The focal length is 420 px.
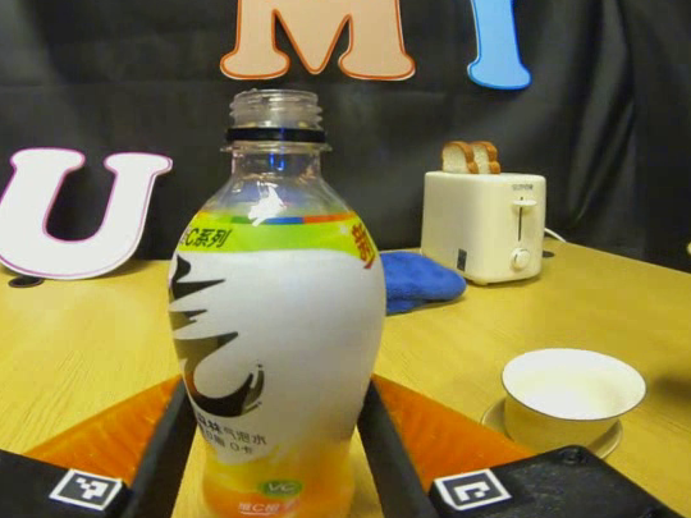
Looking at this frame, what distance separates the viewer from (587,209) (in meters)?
0.81

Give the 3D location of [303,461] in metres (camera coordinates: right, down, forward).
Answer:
(-0.010, 0.076, 0.120)

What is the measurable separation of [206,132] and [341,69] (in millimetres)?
287

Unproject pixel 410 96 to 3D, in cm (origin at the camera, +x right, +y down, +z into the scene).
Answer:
(13.5, -35.1, 73.1)

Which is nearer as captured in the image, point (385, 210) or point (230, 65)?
point (230, 65)

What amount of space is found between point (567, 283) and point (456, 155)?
0.28 metres

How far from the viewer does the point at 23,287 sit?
0.45m

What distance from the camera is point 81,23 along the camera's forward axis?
0.51 metres

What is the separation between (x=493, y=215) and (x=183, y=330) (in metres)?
0.49

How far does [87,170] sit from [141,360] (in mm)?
484

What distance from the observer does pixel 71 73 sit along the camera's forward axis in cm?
53.4

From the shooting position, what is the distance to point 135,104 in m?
0.60

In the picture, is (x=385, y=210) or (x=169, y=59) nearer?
(x=169, y=59)

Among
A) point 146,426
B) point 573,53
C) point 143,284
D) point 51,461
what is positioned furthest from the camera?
point 573,53

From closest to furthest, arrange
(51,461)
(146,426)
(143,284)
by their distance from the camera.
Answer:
1. (51,461)
2. (146,426)
3. (143,284)

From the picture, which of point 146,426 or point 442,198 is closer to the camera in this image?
point 146,426

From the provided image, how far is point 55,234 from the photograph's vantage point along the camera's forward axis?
60.7 centimetres

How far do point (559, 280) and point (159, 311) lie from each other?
1.831ft

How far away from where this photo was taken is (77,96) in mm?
553

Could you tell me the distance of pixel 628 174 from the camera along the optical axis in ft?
2.42

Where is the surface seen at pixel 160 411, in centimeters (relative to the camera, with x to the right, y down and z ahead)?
(-5.6, 5.7, 11.3)

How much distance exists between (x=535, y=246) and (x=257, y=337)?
1.749 ft

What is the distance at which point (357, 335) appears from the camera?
11.1 centimetres
